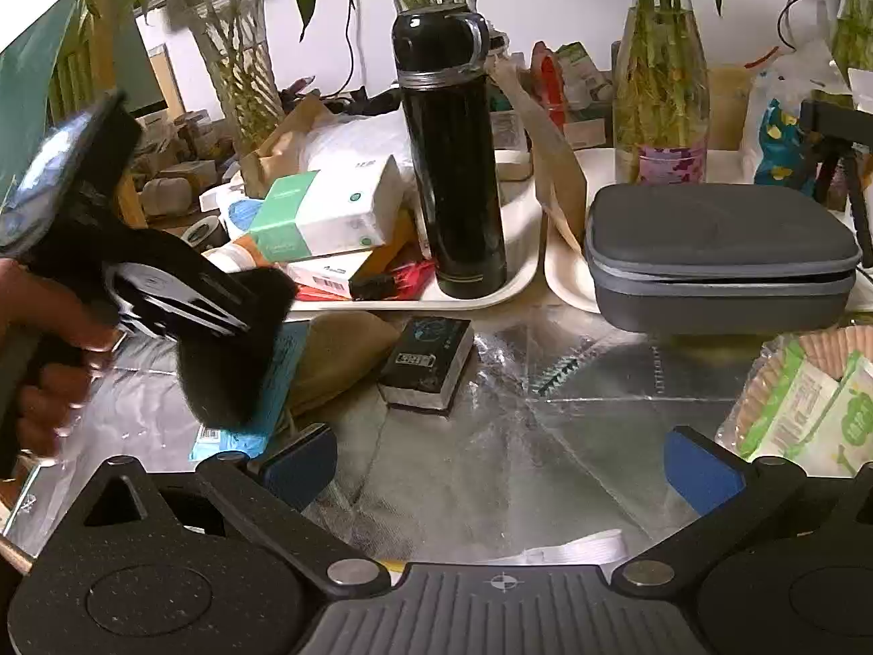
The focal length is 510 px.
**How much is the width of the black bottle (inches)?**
To grasp the black bottle, the gripper must open about 2.4 inches.

